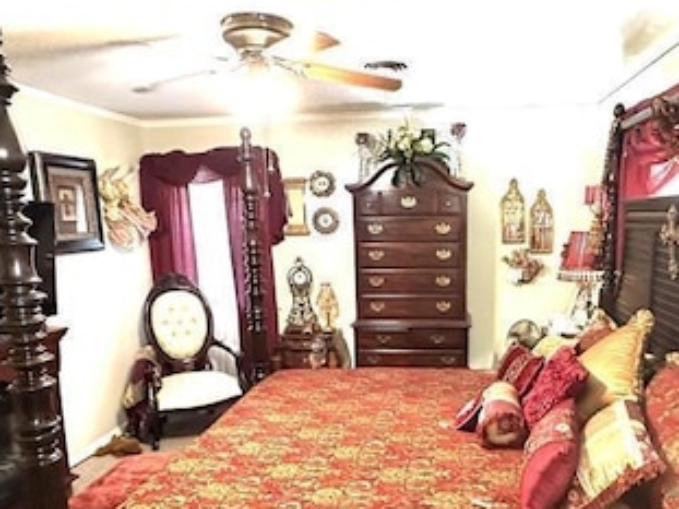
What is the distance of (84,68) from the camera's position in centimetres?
328

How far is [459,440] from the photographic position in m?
2.27

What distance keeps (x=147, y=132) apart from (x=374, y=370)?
283cm

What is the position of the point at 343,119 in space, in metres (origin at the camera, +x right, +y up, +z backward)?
(0.07, 1.01, -4.65)

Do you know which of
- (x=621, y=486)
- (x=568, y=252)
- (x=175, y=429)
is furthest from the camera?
(x=175, y=429)

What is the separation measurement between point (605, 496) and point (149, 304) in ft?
12.0

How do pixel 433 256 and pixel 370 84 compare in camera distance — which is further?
pixel 433 256

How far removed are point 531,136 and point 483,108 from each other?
0.42 meters

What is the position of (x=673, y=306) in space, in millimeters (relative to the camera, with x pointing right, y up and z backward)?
(1442, -228, -2352)

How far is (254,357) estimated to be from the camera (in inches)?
142

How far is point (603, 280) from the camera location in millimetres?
3238

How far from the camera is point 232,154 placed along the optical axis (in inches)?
185

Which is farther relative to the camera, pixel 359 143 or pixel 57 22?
pixel 359 143

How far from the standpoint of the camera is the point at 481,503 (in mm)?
1708

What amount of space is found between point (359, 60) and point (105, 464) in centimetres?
297

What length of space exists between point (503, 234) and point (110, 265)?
2.94 m

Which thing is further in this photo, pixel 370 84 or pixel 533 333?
pixel 533 333

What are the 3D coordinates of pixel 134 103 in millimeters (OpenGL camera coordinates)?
(-1354, 985, -4271)

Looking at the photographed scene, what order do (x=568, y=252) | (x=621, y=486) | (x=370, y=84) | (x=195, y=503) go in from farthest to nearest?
(x=568, y=252) > (x=370, y=84) > (x=195, y=503) > (x=621, y=486)

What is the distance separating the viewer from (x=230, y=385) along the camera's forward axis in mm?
4287

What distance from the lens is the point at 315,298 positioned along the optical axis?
4.78m

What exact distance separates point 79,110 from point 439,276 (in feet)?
8.81

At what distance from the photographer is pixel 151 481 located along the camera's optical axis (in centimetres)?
202
